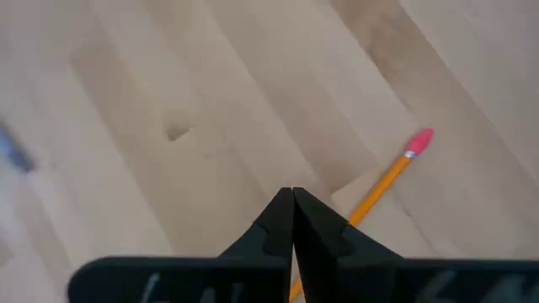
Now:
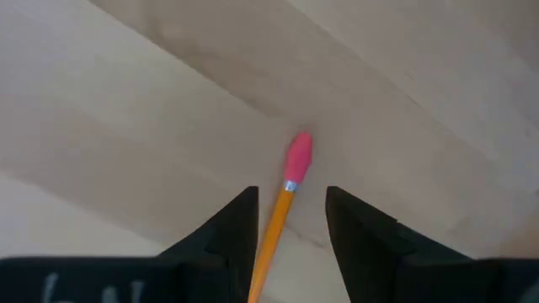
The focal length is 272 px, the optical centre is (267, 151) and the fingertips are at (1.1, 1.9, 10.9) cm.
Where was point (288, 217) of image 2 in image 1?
[395, 181]
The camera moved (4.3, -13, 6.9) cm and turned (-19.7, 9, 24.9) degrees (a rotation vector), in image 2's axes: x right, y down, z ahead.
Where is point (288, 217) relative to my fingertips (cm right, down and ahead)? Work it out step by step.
Match in image 1: (395, 181)
Lens distortion: small
With the camera's turn undone = (395, 181) rotated by (19.7, -9, -24.9) degrees = (333, 42)
Parallax in y = 42 − 217 = -175 px
Pixels from centre = 42 − 151 = -109 px
Depth = (focal length × move down − pixels from centre × move ahead) ÷ parallax = (272 × (-13) − (-109) × 6.9) ÷ (-175) = (-3536 − (-752.1)) ÷ (-175) = -2783.9 ÷ (-175) = 15.9 cm
Right of the camera = (x − centre x) × depth ÷ focal length = (288 − 267) × 15.9 ÷ 272 = 1.2 cm
Down from the camera = (y − centre y) × depth ÷ focal length = (217 − 151) × 15.9 ÷ 272 = 3.9 cm
From the fingertips = (right, down, depth) − fingertips = (1.2, 3.9, 15.9) − (1.1, 1.9, 10.9) = (0.1, 2.0, 5.0) cm
Is that point where the fingertips would close? no
